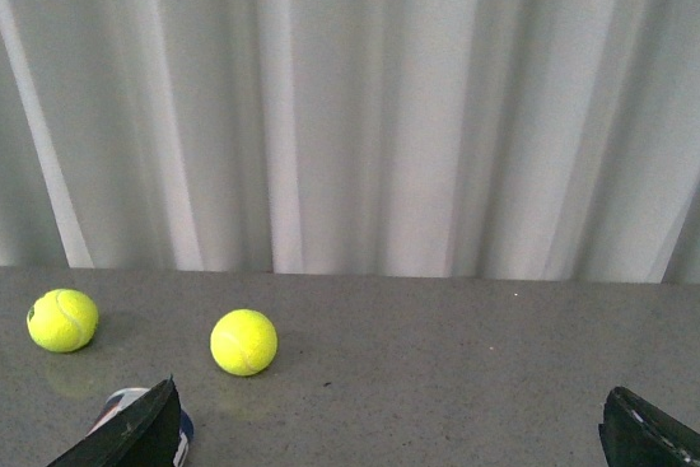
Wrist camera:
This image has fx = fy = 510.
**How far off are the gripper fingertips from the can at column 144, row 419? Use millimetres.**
44 millimeters

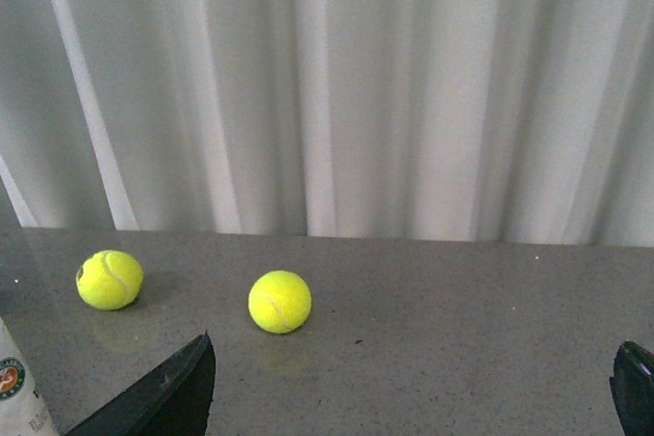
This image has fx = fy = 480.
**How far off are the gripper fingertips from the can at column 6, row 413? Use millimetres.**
329 millimeters

